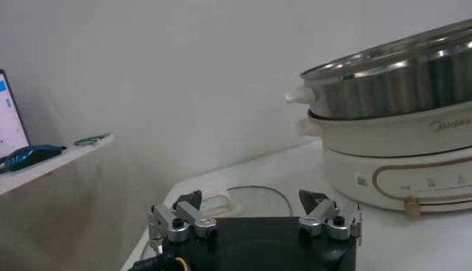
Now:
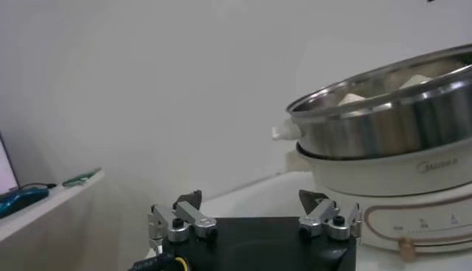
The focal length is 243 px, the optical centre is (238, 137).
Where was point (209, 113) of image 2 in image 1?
[219, 85]
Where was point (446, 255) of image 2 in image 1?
[449, 215]
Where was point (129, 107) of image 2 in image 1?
[139, 75]
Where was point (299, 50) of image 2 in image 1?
[312, 23]
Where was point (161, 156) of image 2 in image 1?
[169, 126]
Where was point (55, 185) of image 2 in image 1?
[66, 148]
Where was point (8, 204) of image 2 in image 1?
[24, 157]
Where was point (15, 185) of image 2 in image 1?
[26, 144]
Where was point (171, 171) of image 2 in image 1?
[179, 141]
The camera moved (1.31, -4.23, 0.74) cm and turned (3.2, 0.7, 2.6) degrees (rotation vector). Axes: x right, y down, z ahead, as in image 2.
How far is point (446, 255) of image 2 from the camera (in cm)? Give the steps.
Match in image 1: (449, 215)
Lens distortion: small
Corrected for the turn = (449, 215) rotated by (-3.2, -0.7, -2.6) degrees = (451, 220)
Disparity in y = 220 − 255 = -35 px
Pixels from centre = 220 − 137 = 83 px
Depth = (focal length × move down − pixels from centre × move ahead) ÷ disparity = (243 × (-4.23) − 83 × 0.74) ÷ (-35) = (-1027.89 − 61.42) ÷ (-35) = -1089.31 ÷ (-35) = 31.1 cm
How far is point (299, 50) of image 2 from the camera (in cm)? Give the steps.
Match in image 1: (312, 23)
Lens distortion: small
Corrected for the turn = (312, 23) rotated by (-3.2, -0.7, -2.6) degrees = (302, 36)
Disparity in y = 36 − 50 = -14 px
Pixels from centre = 36 − 137 = -101 px
Depth = (focal length × move down − pixels from centre × move ahead) ÷ disparity = (243 × (-4.23) − (-101) × 0.74) ÷ (-14) = (-1027.89 − (-74.74)) ÷ (-14) = -953.15 ÷ (-14) = 68.1 cm
